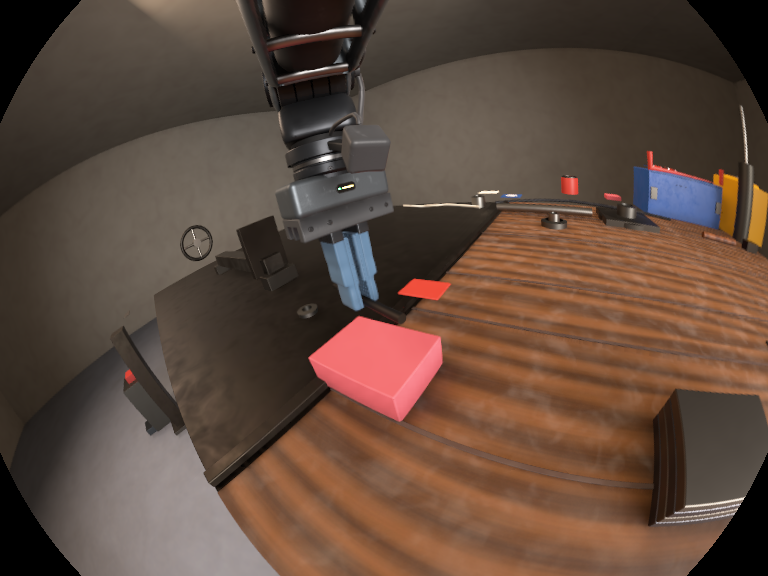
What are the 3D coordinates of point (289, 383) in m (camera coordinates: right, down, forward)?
(-0.133, 0.135, 0.321)

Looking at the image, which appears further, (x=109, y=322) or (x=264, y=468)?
(x=109, y=322)

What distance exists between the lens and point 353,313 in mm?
463

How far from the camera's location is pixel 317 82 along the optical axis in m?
0.150

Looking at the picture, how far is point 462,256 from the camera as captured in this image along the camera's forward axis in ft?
1.972

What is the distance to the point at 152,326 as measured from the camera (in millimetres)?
2678

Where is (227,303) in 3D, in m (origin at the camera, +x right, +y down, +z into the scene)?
(-0.461, 0.046, 0.643)

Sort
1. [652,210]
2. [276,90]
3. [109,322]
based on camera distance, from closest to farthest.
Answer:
[276,90]
[652,210]
[109,322]

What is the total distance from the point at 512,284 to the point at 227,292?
82.3cm

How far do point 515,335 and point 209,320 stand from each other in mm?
700

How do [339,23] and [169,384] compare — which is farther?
[169,384]

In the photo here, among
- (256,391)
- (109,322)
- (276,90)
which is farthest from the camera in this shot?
(109,322)

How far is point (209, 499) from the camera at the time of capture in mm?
674

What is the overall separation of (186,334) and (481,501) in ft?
2.324

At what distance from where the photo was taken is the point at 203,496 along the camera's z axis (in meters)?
0.682

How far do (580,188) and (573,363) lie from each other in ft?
14.729

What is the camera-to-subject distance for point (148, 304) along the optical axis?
9.439 feet

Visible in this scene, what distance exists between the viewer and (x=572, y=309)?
0.326 m

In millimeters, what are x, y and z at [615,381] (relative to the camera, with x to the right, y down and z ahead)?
(271, 109, 191)

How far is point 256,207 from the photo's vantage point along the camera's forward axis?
14.296 feet

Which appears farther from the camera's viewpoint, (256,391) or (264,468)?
(256,391)

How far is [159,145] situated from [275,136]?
245.8 centimetres

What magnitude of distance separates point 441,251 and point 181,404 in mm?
683
